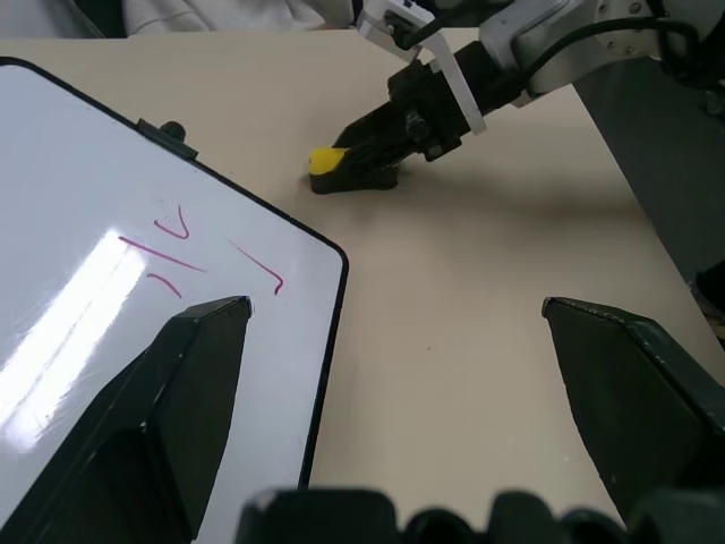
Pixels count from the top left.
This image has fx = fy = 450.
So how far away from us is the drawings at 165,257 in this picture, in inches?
7.7 inches.
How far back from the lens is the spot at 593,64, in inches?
10.7 inches.
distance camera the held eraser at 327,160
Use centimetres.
32.4 centimetres.
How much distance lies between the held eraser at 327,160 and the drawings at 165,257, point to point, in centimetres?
16.1 centimetres.
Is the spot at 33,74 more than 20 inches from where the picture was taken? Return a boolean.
False
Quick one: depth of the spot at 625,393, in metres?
0.073 metres.
